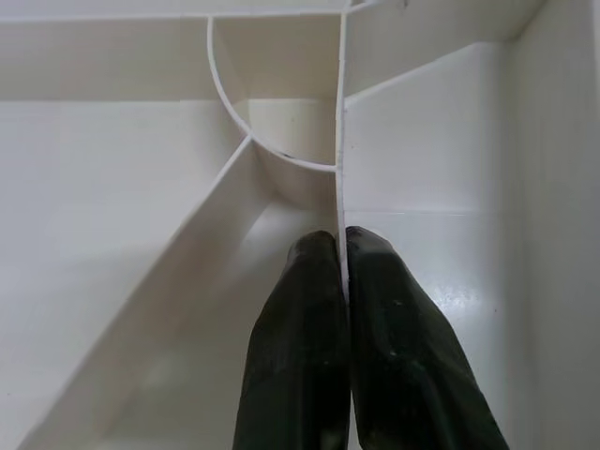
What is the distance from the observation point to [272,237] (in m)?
0.115

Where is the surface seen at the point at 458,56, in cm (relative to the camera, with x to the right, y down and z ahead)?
(5.0, -5.3, 12.2)

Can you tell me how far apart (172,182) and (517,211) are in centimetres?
10.2

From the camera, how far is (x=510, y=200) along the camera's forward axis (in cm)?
10.8

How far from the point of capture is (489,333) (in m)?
0.098

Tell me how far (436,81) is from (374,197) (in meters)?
0.043

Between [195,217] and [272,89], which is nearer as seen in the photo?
[195,217]

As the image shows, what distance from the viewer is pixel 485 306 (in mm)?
100

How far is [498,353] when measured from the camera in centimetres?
9.7

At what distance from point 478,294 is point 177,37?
4.11 inches

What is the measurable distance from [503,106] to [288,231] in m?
0.076

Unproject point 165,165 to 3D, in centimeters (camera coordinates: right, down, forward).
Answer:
(-4.5, -1.9, 12.6)

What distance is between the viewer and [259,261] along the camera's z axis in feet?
0.371

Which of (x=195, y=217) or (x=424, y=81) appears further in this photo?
(x=424, y=81)

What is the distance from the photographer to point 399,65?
0.114 m

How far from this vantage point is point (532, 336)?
96 millimetres
